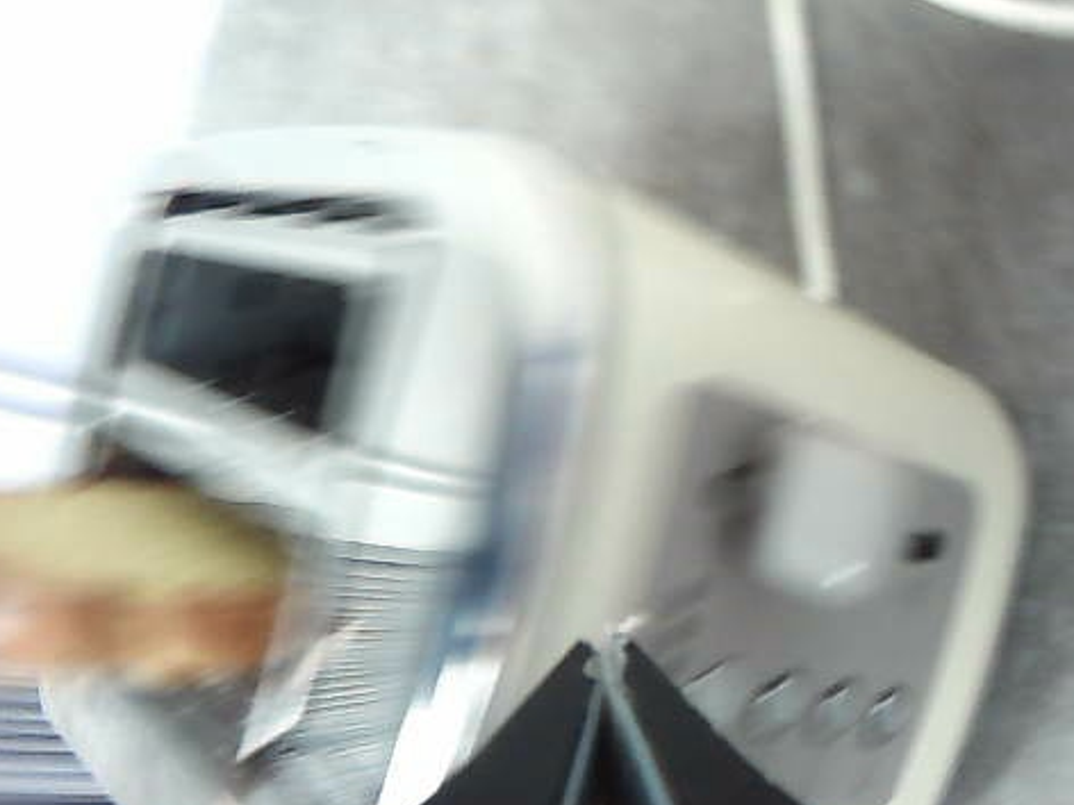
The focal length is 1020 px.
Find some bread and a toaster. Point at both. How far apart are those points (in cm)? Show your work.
Bread: pixel (137, 581), depth: about 20.9 cm
Toaster: pixel (533, 421), depth: about 16.4 cm
Gap across the image: about 8.9 cm
Depth gap = 20.9 - 16.4 = 4.5 cm
Distance = sqrt(gap across the image^2 + depth gap^2) = sqrt(8.9^2 + 4.5^2) = 10.0 cm
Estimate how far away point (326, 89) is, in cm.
67.8
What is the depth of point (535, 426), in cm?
16.4
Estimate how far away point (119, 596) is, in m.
0.203
